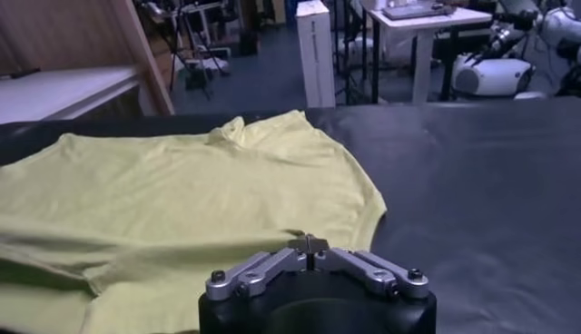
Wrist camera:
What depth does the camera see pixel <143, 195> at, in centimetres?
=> ~38.5 centimetres
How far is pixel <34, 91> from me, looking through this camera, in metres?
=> ~1.012 metres
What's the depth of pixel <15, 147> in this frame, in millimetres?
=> ~582 millimetres
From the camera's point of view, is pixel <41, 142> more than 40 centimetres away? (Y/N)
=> Y
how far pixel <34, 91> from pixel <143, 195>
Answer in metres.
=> ~0.982 metres
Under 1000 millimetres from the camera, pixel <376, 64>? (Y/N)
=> N
